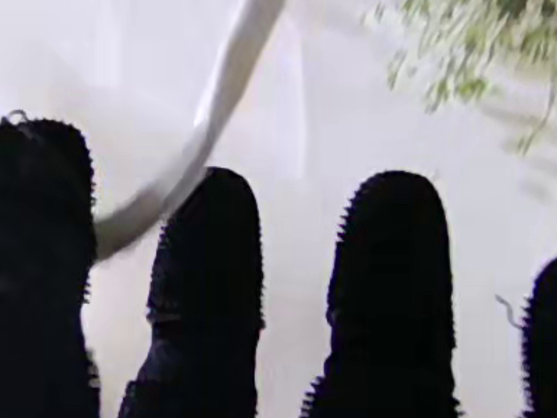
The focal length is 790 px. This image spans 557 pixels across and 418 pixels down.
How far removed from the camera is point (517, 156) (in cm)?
46.6

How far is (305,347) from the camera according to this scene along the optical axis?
0.515m

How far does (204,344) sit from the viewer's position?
0.119 m

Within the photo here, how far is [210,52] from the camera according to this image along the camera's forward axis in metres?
0.565

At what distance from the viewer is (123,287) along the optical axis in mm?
582

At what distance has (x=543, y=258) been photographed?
0.456 m

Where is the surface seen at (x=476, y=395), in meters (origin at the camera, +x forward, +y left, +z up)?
(0.468, -0.105, -0.101)

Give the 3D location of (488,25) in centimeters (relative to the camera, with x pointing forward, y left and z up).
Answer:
(48.0, -12.0, 10.8)

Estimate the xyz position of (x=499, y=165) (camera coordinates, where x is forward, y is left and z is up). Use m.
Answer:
(0.470, -0.122, 0.026)

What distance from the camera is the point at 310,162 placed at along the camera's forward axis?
52.2 centimetres

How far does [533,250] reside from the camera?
459 millimetres

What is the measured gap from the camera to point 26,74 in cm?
63.7
